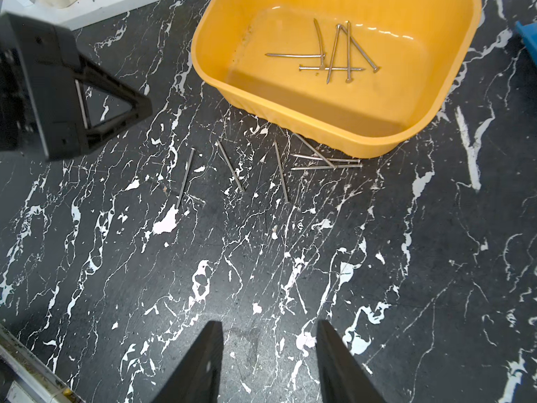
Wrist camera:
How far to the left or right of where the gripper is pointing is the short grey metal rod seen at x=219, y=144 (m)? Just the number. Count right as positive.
-0.065
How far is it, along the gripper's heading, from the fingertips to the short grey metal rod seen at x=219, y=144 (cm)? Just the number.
22.9
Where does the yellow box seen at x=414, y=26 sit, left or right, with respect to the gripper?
right
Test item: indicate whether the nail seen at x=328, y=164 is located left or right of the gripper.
right
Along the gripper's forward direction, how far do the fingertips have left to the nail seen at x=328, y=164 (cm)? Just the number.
18.4
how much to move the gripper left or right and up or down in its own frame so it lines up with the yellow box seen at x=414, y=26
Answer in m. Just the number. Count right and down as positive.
(0.149, -0.128)
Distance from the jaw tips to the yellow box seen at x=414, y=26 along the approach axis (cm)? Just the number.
23.1
